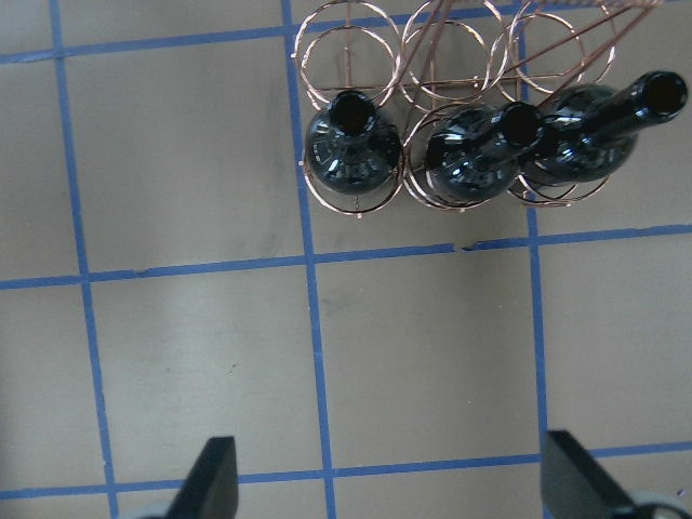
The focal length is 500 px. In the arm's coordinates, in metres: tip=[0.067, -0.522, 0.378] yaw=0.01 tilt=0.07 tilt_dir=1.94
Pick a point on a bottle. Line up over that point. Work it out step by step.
Bottle: at (351, 141)
Going straight down, the gripper lands at: (370, 305)
Gap right in the picture ≈ -0.013 m
Gap up in the picture ≈ 0.122 m
Picture right, in the arm's axes = (cos(yaw), sin(yaw)) = (cos(0.01), sin(0.01)) = (1.000, 0.010)
Picture up, in the arm's axes = (-sin(yaw), cos(yaw)) = (-0.010, 1.000)
Move = gap right × picture right + gap up × picture up = -0.013 × (1.000, 0.010) + 0.122 × (-0.010, 1.000) = (-0.014, 0.122) m
Goal = tip + move = (0.067, -0.522) + (-0.014, 0.122) = (0.053, -0.400) m
Length of the move = √((-0.014)² + 0.122²) = 0.123 m
Lined up before the move (within 0.02 m)? 0.123 ≥ 0.02, so no
